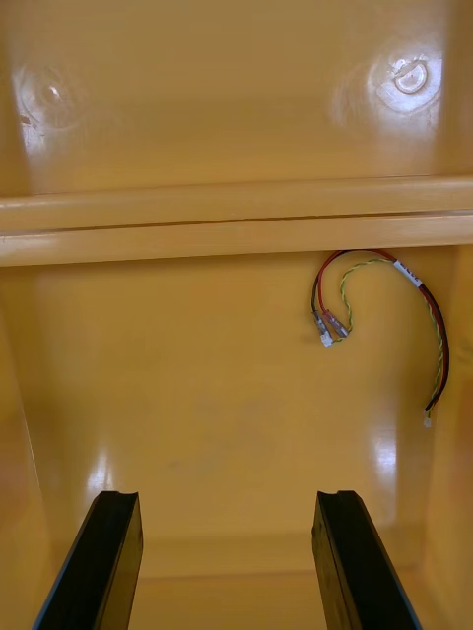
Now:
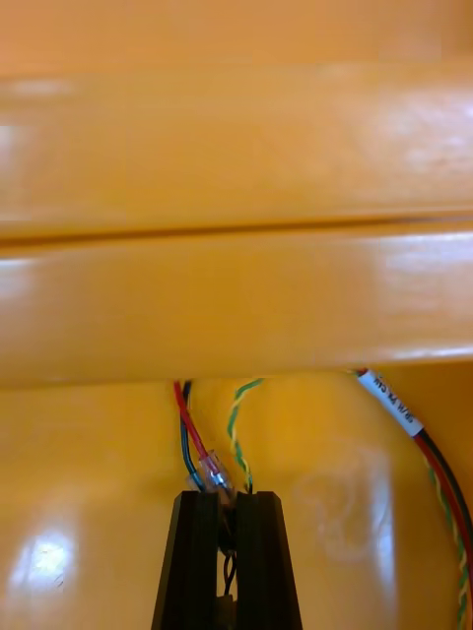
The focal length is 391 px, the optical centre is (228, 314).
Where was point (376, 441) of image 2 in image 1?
[401, 292]
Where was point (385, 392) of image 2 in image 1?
[405, 268]
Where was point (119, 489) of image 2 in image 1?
[290, 311]
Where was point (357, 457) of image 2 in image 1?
[393, 299]
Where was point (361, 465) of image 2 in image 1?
[394, 302]
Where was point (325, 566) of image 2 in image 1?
[376, 349]
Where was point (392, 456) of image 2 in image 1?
[408, 299]
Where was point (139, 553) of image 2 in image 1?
[296, 341]
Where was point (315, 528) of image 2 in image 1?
[373, 331]
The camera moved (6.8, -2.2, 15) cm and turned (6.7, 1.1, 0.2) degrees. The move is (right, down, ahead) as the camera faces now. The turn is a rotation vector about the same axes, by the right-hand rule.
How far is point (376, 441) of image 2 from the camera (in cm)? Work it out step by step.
In image 1: (401, 292)
Lens distortion: small
Without the rotation = (401, 292) rotated by (-6.7, -1.1, -0.2) degrees = (392, 337)
Disparity in y = 337 - 441 = -104 px
Pixels from centre = 337 - 314 = 23 px
Depth = (focal length * move down - pixels from centre * move ahead) / disparity = (391 * (-2.2) - 23 * 15) / (-104) = (-860.2 - 345) / (-104) = -1205.2 / (-104) = 11.6 cm
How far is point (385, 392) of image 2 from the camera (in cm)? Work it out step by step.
In image 1: (405, 268)
Lens distortion: small
Without the rotation = (405, 268) rotated by (-6.7, -1.1, -0.2) degrees = (395, 314)
Disparity in y = 314 - 392 = -78 px
Pixels from centre = 314 - 314 = 0 px
Depth = (focal length * move down - pixels from centre * move ahead) / disparity = (391 * (-2.2) - 0 * 15) / (-78) = (-860.2 - 0) / (-78) = -860.2 / (-78) = 11.0 cm
